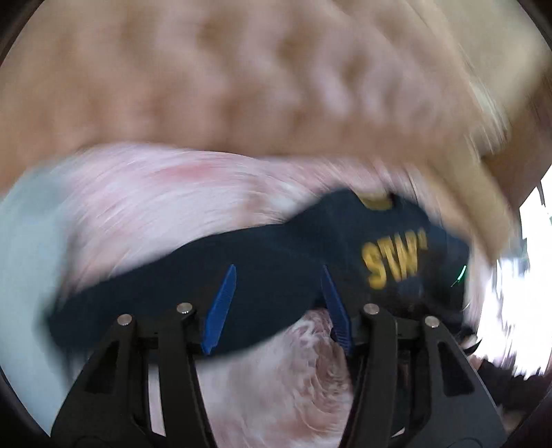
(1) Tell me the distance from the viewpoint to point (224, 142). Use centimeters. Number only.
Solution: 36.6
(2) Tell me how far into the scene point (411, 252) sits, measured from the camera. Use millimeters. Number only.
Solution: 352
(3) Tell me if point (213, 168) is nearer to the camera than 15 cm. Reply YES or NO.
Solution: NO
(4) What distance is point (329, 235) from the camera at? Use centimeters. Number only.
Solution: 30.4
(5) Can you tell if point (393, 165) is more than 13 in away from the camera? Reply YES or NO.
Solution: YES
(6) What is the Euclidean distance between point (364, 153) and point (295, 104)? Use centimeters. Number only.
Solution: 27.8
